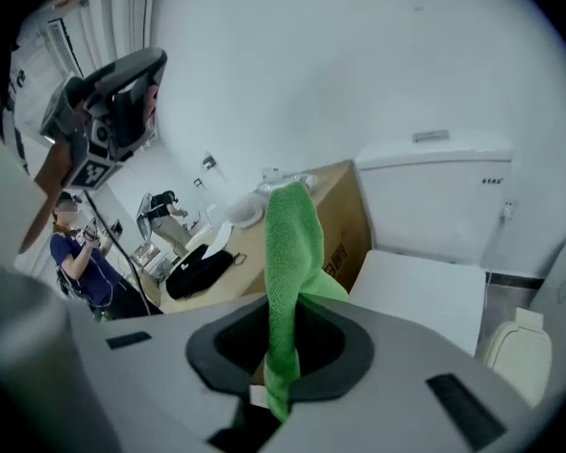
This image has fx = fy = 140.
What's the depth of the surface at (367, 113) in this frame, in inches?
Roughly 14.0 in
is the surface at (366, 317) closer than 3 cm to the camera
No
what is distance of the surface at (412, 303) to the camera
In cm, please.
Roughly 25.8 cm
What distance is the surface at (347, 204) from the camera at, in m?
Roughly 0.497 m
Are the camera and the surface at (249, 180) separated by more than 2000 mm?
No
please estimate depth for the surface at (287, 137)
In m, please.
Roughly 0.639 m
